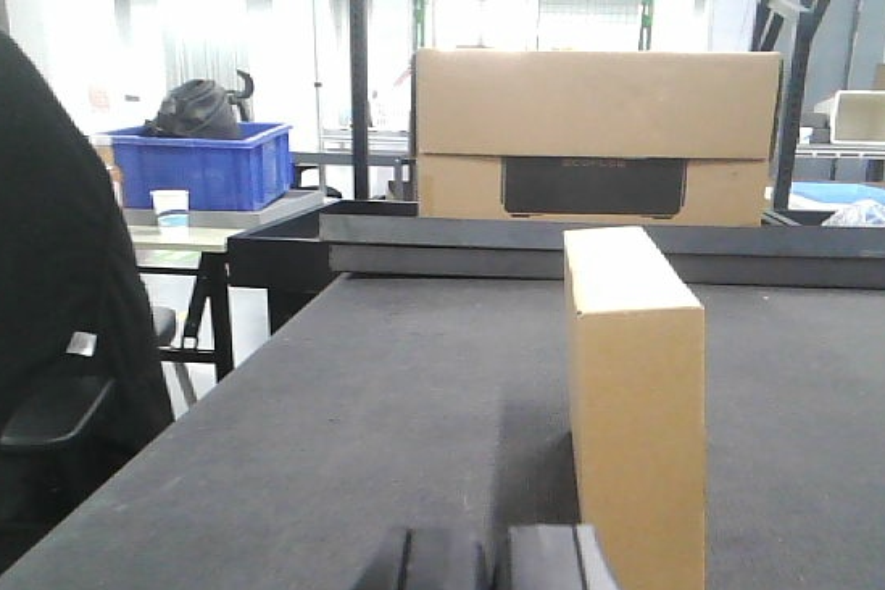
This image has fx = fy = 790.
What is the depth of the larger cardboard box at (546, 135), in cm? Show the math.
Real size: about 47.3 cm
Edge pixels: (414, 134), (772, 139)
Apparent size = sqrt((772 - 414)^2 + (139 - 134)^2) = 358 px
Depth = focal length * real size / apparent size = 790 * 47.3 / 358 = 104.4 cm
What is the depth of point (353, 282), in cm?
108.7
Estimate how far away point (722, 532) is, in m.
0.455
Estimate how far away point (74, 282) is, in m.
1.086
